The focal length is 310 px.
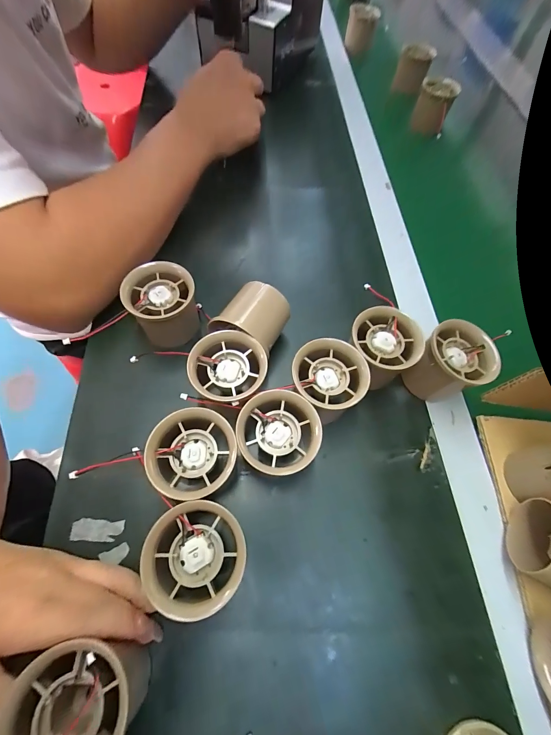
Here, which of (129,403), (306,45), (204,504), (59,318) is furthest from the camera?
(306,45)

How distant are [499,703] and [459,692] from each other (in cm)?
2.4

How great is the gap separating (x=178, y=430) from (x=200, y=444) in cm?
1.7

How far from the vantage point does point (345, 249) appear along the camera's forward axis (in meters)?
0.435

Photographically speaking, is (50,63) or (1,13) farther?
(50,63)

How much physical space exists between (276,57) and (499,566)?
2.094 ft

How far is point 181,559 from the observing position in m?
0.174

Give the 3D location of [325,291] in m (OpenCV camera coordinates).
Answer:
(0.077, -0.117, 0.473)

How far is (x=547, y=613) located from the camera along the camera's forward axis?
0.664 ft

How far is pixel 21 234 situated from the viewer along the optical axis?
0.680 ft

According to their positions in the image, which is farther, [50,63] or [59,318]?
[50,63]

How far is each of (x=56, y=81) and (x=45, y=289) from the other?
11.12 inches

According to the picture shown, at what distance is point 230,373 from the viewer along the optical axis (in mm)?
226

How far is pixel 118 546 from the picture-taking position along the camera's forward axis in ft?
0.685

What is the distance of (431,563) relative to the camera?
214 millimetres

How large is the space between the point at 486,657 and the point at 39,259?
400 mm

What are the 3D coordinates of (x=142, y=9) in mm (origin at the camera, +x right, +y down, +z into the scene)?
(-180, -485, 414)

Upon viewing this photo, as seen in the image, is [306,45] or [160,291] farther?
[306,45]

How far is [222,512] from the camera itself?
17.8 cm

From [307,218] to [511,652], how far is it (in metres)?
0.472

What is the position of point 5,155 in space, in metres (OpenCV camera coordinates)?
(-0.180, -0.141, 0.203)

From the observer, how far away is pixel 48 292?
0.745 feet

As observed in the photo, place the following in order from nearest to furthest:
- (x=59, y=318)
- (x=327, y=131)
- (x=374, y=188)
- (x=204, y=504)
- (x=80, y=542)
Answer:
(x=204, y=504) → (x=80, y=542) → (x=59, y=318) → (x=374, y=188) → (x=327, y=131)
